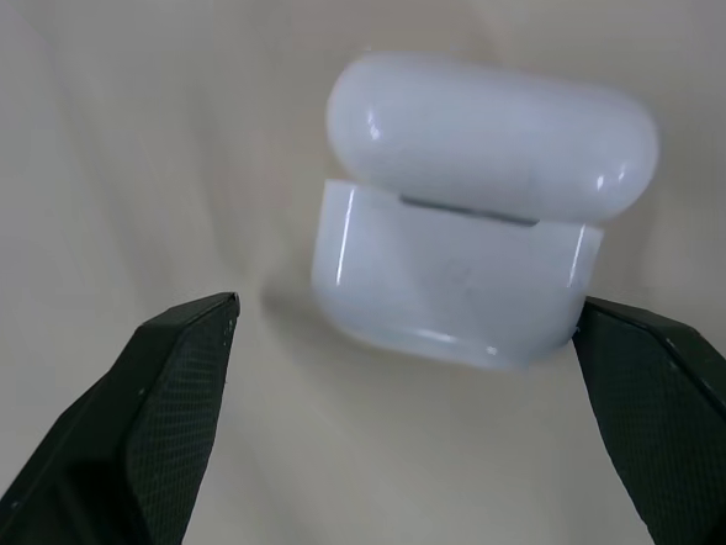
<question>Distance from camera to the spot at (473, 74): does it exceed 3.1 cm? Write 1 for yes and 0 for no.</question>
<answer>1</answer>
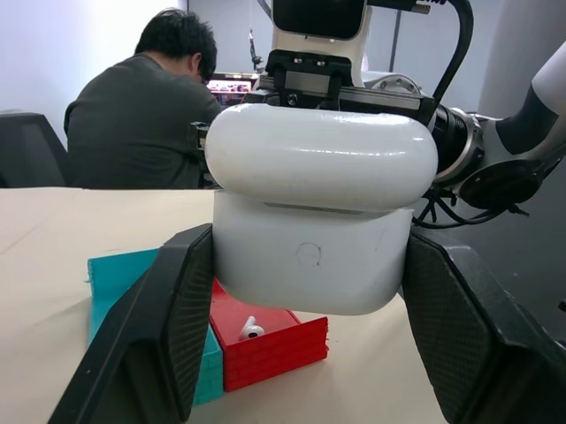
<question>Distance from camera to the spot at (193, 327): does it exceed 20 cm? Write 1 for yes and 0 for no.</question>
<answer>0</answer>
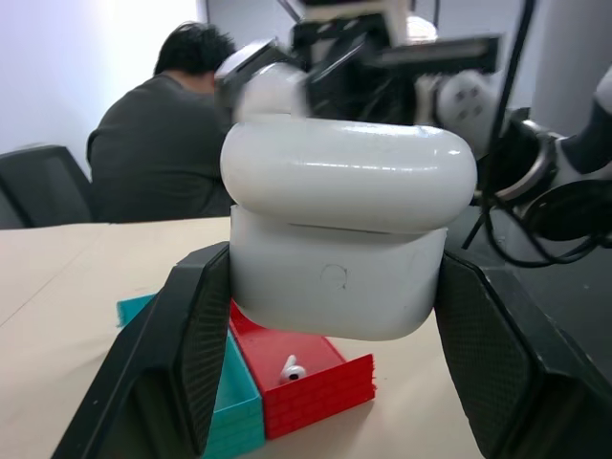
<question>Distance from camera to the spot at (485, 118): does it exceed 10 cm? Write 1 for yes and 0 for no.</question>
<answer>1</answer>
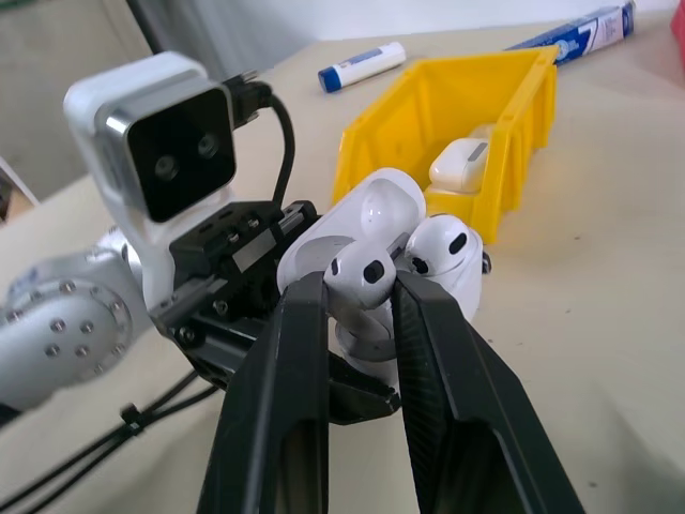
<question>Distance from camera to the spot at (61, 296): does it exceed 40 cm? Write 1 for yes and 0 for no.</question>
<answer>0</answer>
